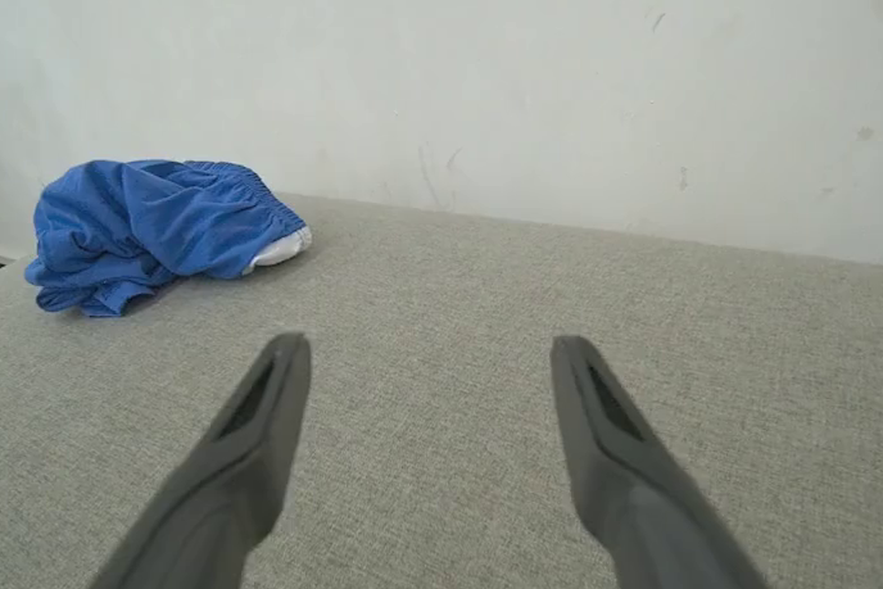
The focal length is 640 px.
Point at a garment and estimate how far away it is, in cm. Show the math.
Pixel: (154, 221)
Opposite edges: (34, 261), (265, 187)
Span in the image = sqrt((265 - 34)^2 + (261 - 187)^2) = 243 px
Real span ≈ 14.9 cm
Depth = focal length * real span / span in the image = 640 * 14.9 / 243 = 39.2 cm
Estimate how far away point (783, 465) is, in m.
0.235
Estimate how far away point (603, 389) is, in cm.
9.4
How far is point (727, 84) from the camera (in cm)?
48.0
